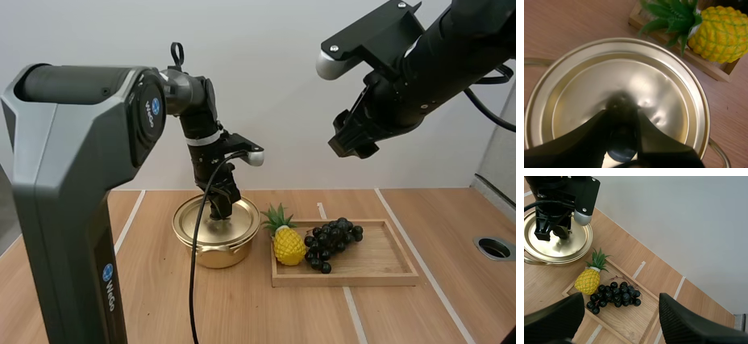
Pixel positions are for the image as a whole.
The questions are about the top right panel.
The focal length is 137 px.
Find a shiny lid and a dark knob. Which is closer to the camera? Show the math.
Shiny lid: pixel (629, 77), depth ~ 13.1 cm
Dark knob: pixel (622, 149), depth ~ 10.7 cm
Compare the depths: 10.7 < 13.1
Closer: dark knob
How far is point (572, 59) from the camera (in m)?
0.121
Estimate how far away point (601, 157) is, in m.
0.099
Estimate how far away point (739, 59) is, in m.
0.184
